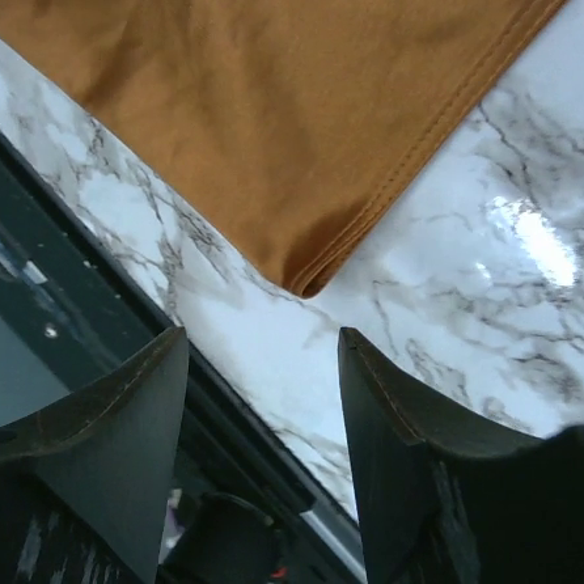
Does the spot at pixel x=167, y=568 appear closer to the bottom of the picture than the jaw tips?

yes

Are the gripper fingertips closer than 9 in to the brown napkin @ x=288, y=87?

yes

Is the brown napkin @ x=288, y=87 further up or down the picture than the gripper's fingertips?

up

